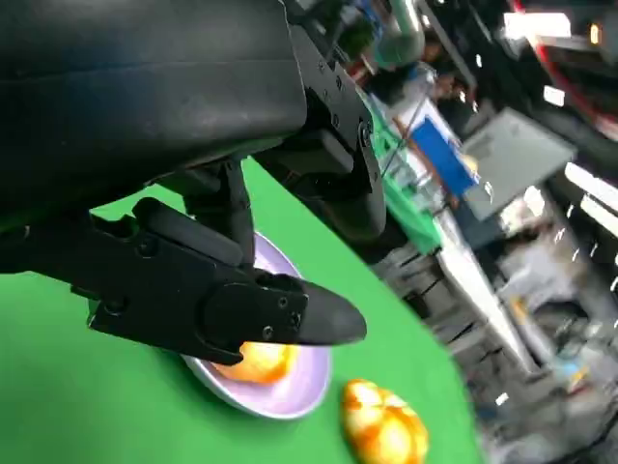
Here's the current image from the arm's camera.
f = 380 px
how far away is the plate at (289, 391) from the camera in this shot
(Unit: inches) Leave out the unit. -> 13.1
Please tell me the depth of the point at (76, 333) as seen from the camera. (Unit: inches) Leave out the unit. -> 9.0
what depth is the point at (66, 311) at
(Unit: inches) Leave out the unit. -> 9.1
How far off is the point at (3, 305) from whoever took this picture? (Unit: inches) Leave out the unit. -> 8.1
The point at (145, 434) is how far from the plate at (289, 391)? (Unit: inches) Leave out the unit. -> 5.4
